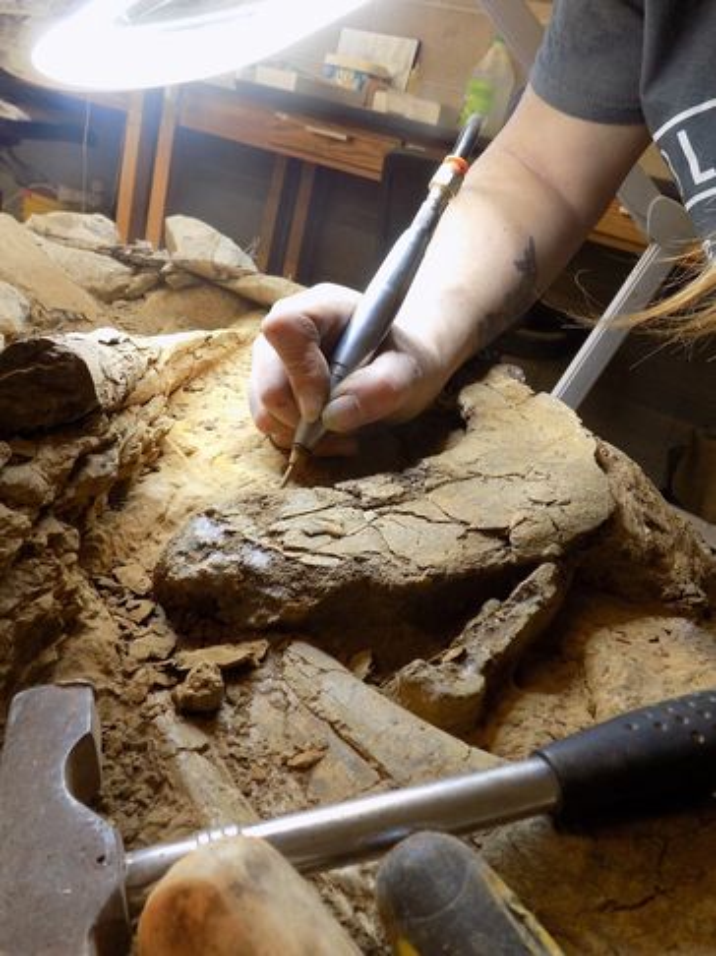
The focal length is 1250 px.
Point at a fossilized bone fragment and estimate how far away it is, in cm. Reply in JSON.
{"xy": [400, 534], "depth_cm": 61.4}
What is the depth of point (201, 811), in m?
0.507
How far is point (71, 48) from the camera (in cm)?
59.5
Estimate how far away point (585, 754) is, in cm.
50.5
